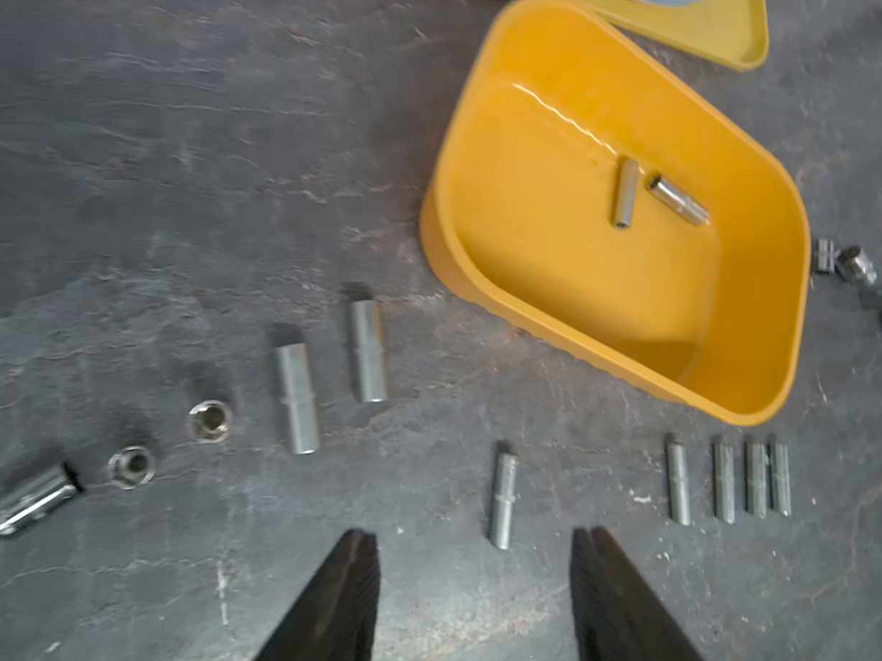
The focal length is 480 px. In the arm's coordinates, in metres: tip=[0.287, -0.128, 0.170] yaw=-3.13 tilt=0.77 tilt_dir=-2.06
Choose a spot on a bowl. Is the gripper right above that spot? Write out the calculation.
Bowl: pixel (667, 301)
Going straight down, the gripper lands at: (334, 441)
Offset right in the picture ~ 0.222 m
Offset up in the picture ~ 0.077 m
Picture right, in the arm's axes = (cos(yaw), sin(yaw)) = (cos(-3.13), sin(-3.13)) = (-1.000, -0.012)
Picture up, in the arm's axes = (-sin(yaw), cos(yaw)) = (0.012, -1.000)
Move = offset right * picture right + offset up * picture up = 0.222 * (-1.000, -0.012) + 0.077 * (0.012, -1.000) = (-0.221, -0.080) m
Target = tip + move = (0.287, -0.128) + (-0.221, -0.080) = (0.066, -0.208) m
Distance to move = sqrt((-0.221)**2 + (-0.080)**2) = 0.235 m
Lined up (within 0.02 m)? 0.235 >= 0.02, so no
